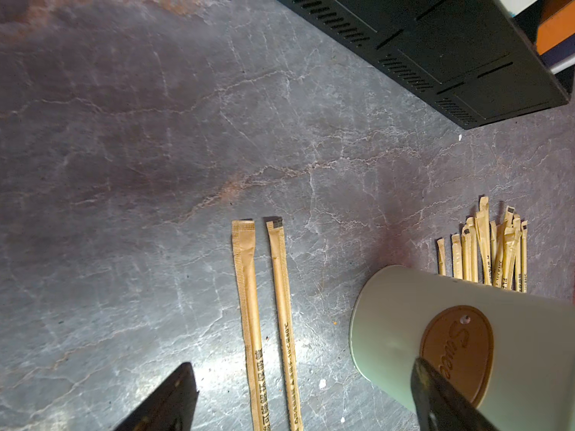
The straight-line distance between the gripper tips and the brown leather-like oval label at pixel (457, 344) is 11 cm.
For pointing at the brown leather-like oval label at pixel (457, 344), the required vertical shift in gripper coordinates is down.
